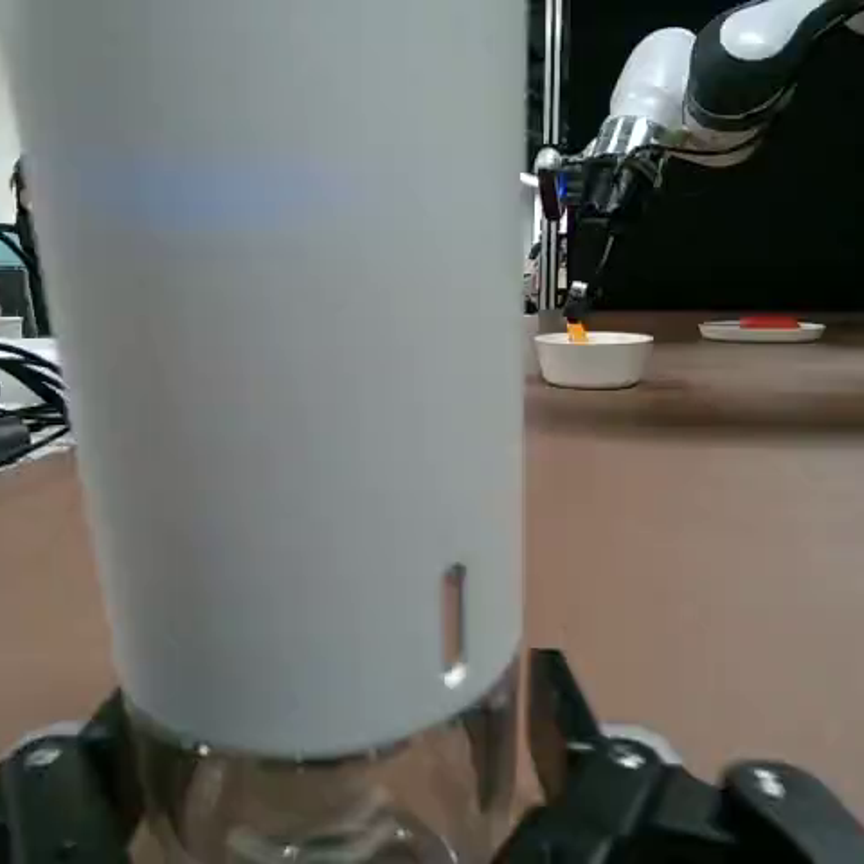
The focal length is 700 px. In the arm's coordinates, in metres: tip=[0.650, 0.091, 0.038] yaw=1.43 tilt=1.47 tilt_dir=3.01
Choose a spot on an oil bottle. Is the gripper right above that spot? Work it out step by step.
Oil bottle: pixel (267, 360)
Where the gripper would land: (370, 805)
Offset right in the picture ≈ -0.001 m
Offset up in the picture ≈ -0.065 m (measured in the arm's xy plane; from this camera angle, the point appears above the landing spot)
Picture right, in the arm's axes = (cos(yaw), sin(yaw)) = (cos(1.43), sin(1.43)) = (0.140, 0.990)
Picture up, in the arm's axes = (-sin(yaw), cos(yaw)) = (-0.990, 0.140)
Move = offset right * picture right + offset up * picture up = -0.001 * (0.140, 0.990) + (-0.065) * (-0.990, 0.140) = (0.064, -0.010) m
Target = tip + move = (0.650, 0.091) + (0.064, -0.010) = (0.714, 0.081) m
Distance to move = sqrt(0.064^2 + (-0.010)^2) = 0.065 m
Lined up (within 0.02 m)? 0.065 >= 0.02, so no
